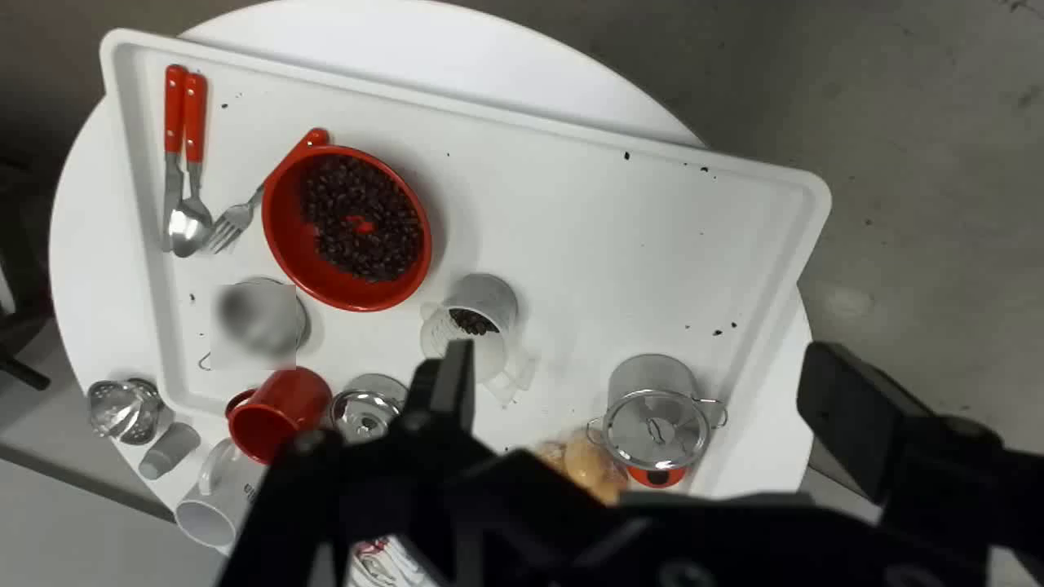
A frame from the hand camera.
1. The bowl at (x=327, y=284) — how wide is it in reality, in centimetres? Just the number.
16.7
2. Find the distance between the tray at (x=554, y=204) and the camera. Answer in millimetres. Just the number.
560
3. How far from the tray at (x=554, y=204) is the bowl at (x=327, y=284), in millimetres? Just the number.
243
